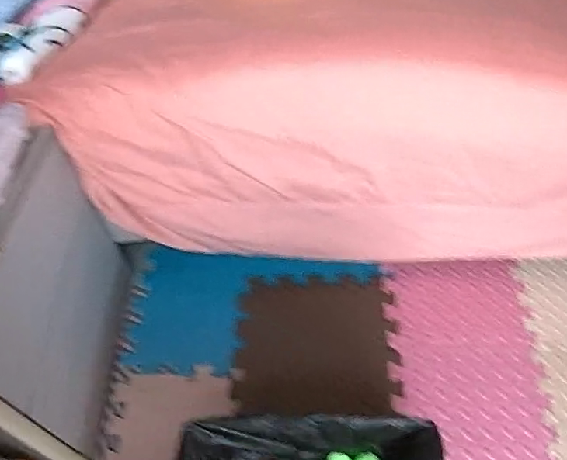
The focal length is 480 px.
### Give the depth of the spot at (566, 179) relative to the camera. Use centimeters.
about 77 centimeters

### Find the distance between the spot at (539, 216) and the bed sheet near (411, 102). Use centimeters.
about 35 centimeters

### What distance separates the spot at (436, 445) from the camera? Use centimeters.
about 50 centimeters

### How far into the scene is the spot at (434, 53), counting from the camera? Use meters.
about 0.71 meters

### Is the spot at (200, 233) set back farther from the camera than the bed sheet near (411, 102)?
yep

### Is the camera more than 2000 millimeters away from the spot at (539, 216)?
nope

